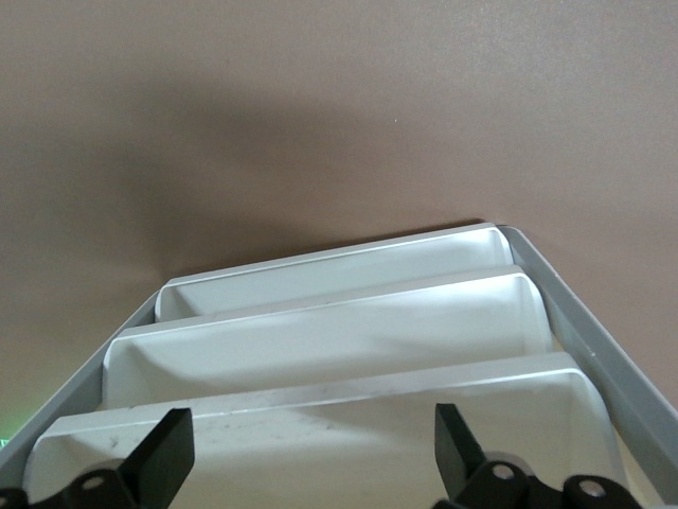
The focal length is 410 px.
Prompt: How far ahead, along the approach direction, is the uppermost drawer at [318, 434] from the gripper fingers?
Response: It's 1.2 cm.

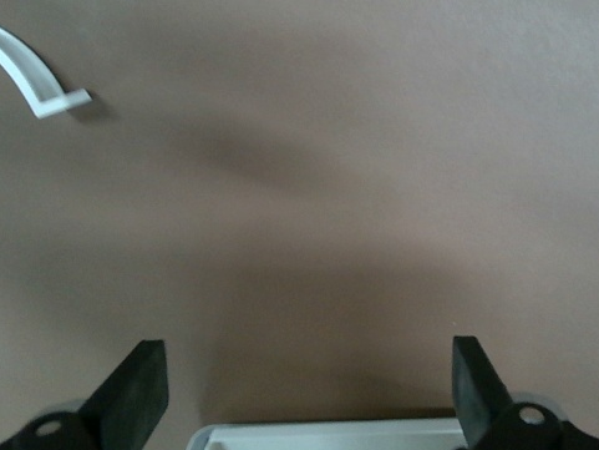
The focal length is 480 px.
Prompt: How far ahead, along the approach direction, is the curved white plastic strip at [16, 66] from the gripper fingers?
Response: It's 13.9 cm.

